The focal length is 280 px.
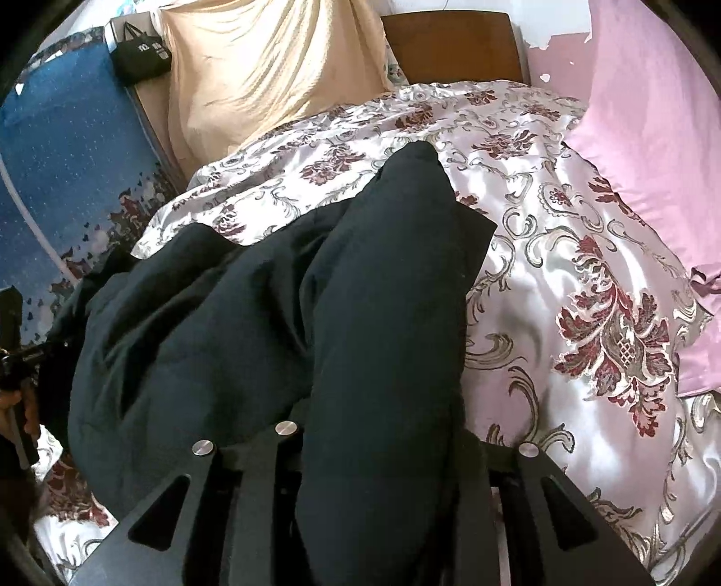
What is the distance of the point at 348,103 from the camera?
106.7cm

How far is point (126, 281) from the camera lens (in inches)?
7.54

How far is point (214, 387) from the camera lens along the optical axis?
0.12 metres

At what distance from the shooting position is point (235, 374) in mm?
126

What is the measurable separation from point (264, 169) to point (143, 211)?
31.20 inches

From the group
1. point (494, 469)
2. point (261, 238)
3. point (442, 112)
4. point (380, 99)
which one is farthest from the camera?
point (380, 99)

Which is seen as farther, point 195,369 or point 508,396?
point 508,396

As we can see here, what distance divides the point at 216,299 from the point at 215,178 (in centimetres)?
62.9

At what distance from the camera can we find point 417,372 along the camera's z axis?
76mm

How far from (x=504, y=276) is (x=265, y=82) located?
1.32 meters

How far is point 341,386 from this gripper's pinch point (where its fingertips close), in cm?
5.3

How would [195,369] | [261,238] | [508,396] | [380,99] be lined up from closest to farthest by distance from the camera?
1. [195,369]
2. [508,396]
3. [261,238]
4. [380,99]

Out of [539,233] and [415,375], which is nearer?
[415,375]

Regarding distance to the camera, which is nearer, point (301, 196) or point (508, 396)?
point (508, 396)

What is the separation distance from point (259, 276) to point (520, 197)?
0.34 m

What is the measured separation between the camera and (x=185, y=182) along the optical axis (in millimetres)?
1194

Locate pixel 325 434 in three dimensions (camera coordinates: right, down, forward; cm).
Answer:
(-1.0, 3.5, 7.0)

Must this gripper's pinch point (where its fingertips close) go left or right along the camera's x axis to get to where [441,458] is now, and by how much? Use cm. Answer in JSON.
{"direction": "right", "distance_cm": 2.0}

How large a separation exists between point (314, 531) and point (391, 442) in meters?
0.03

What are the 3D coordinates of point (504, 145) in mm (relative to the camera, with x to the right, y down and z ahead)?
(299, -332, 454)

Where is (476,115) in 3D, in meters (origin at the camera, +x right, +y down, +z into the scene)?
(0.324, -0.536, 0.601)

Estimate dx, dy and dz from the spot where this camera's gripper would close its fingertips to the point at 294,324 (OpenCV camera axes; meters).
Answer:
(-0.035, -0.027, 0.008)

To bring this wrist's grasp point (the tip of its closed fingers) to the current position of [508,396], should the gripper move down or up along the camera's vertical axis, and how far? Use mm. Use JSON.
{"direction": "down", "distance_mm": 28}

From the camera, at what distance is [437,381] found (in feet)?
0.25

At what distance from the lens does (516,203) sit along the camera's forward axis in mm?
314

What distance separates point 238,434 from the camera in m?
0.11

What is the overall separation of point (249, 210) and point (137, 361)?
411mm
